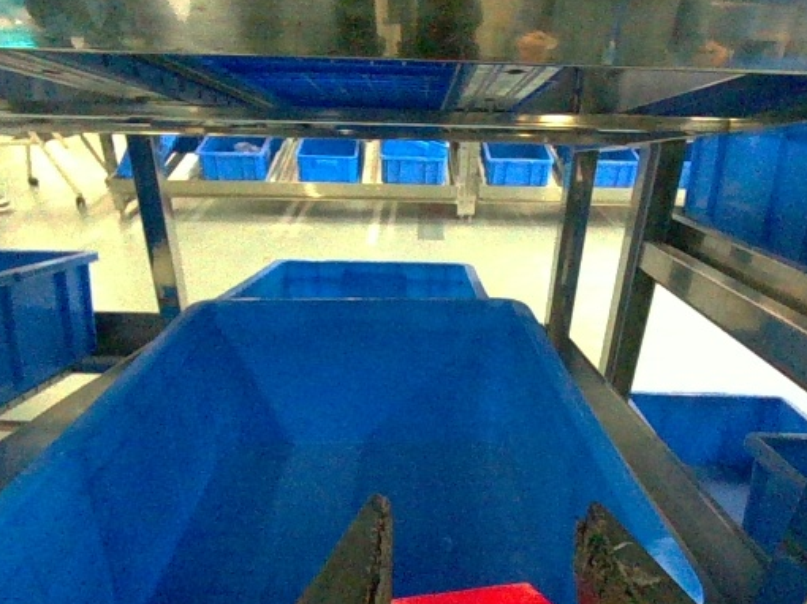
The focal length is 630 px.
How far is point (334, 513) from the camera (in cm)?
58.8
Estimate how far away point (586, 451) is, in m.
0.378
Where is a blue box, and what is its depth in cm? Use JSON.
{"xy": [291, 279], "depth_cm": 103.6}
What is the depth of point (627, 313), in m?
1.008
